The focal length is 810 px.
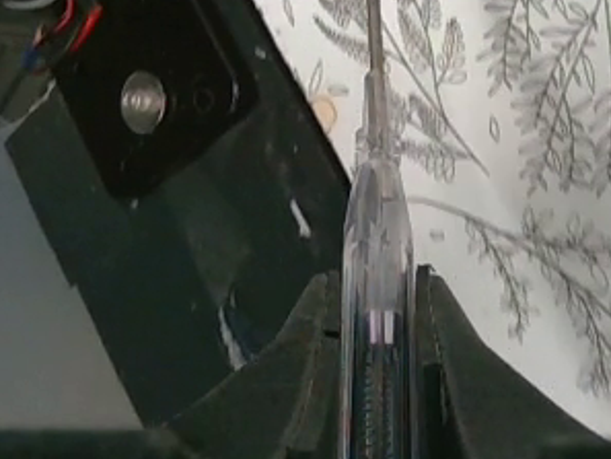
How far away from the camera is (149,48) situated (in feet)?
0.891

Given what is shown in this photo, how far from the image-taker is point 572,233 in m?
0.200

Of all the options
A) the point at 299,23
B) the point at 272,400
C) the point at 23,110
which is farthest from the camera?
the point at 23,110

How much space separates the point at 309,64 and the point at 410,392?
14.1 cm

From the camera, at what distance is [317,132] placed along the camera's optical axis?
0.796ft

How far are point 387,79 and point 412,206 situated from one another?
36 mm

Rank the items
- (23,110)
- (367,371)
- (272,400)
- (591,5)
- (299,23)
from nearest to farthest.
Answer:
(272,400) < (367,371) < (591,5) < (299,23) < (23,110)

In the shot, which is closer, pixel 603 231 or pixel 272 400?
pixel 272 400

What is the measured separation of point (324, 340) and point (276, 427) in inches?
1.15

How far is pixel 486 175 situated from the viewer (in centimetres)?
21.1

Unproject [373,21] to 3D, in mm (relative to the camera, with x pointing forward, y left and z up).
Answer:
(221, -19, 58)

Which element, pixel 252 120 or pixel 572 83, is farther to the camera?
pixel 252 120

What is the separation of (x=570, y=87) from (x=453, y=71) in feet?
0.107

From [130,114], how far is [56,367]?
4.27 inches

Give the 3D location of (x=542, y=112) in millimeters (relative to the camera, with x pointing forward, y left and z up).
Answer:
(200, -60, 30)

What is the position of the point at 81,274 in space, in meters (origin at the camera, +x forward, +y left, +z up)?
(0.310, 0.082, -0.016)

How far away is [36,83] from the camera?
12.32 inches

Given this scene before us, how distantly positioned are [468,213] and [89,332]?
16.2 centimetres

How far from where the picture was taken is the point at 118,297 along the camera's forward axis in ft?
0.985

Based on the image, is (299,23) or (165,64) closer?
(299,23)

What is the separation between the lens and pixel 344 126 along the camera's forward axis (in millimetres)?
235

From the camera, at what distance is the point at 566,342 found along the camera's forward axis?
0.670ft

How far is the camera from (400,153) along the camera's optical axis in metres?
0.225
